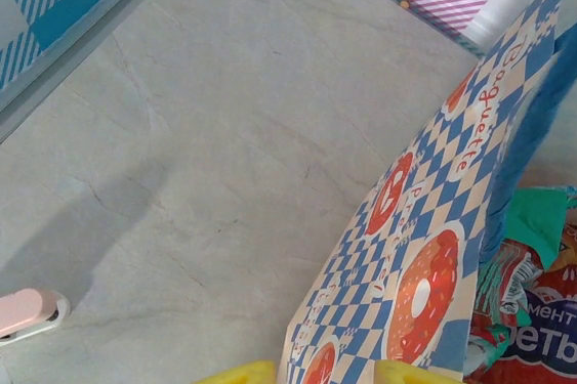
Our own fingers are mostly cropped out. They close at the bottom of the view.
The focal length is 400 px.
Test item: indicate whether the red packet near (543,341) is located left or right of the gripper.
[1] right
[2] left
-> 1
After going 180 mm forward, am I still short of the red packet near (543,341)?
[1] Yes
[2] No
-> 2
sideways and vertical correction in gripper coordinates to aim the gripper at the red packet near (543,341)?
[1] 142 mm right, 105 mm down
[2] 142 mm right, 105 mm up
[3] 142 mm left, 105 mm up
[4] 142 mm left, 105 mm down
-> 1
